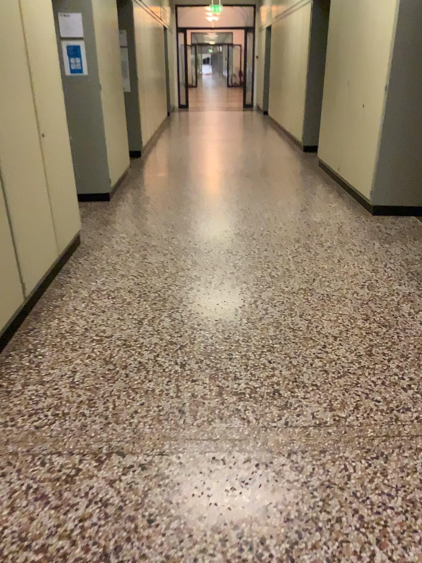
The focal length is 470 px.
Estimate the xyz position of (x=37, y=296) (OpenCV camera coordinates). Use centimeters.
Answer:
(-107, 13, 289)

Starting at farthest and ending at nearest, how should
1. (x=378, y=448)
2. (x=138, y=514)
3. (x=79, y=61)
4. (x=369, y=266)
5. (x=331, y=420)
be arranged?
(x=79, y=61) > (x=369, y=266) > (x=331, y=420) > (x=378, y=448) > (x=138, y=514)

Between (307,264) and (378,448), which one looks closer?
(378,448)

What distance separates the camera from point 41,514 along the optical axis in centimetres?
154

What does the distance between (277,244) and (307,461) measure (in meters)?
2.24

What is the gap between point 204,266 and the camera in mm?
3395

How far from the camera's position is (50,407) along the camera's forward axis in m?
2.01

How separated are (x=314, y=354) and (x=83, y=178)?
337 cm

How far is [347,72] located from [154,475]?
15.0 feet

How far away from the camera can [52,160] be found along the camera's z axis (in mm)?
3072

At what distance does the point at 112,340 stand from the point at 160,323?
0.31m

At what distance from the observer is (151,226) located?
4176 mm

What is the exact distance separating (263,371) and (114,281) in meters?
1.37

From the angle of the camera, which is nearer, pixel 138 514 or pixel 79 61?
pixel 138 514

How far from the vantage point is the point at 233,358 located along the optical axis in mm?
2350

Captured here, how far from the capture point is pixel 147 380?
2.18m

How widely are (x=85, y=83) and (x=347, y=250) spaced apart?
9.99ft

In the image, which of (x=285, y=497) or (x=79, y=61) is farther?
(x=79, y=61)

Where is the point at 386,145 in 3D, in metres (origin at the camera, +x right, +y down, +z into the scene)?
(1.59, -1.17, 4.20)

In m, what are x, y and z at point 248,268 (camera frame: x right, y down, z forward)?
(0.28, -0.05, 3.35)

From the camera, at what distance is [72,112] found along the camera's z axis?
4637 mm

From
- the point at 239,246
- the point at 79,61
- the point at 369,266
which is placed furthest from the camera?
the point at 79,61

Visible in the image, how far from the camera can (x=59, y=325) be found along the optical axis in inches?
103
